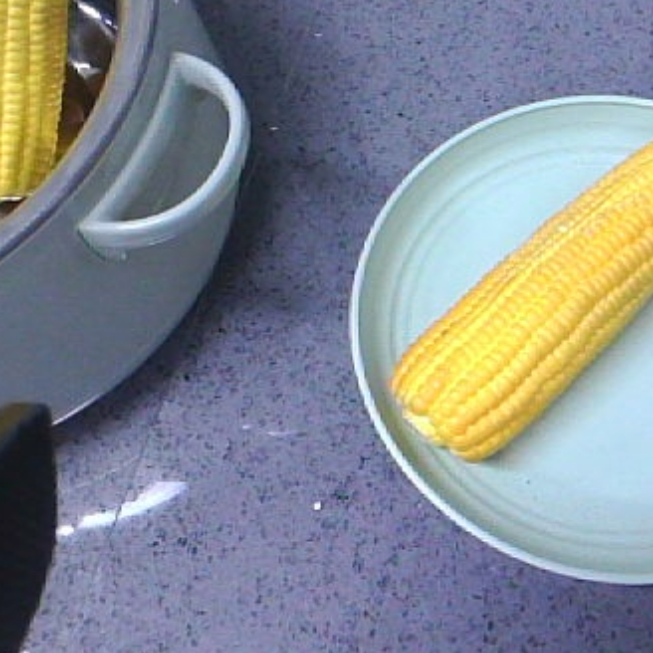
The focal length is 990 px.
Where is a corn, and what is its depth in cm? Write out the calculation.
Position in the image: (500, 355)
Edge pixels: (542, 226), (630, 319)
Size in pixels = sqrt((630 - 542)^2 + (319 - 226)^2) = 128 px
Actual size: about 4.7 cm
Distance = focal length * actual size / size in pixels = 990 * 4.7 / 128 = 36.4 cm
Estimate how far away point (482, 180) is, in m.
0.424
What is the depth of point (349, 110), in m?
0.466
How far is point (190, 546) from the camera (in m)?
0.383
